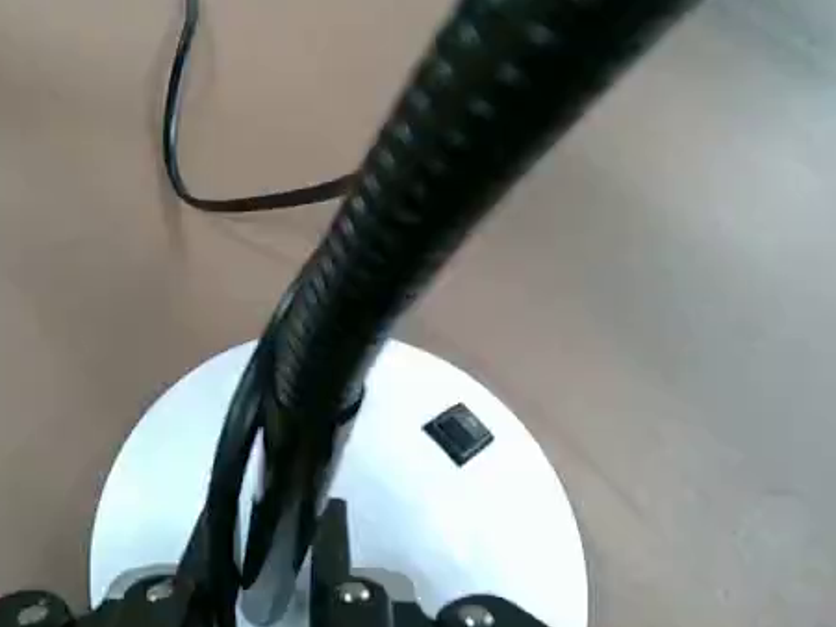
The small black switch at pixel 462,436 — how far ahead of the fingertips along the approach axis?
Roughly 7cm
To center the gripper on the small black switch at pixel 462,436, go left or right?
Right
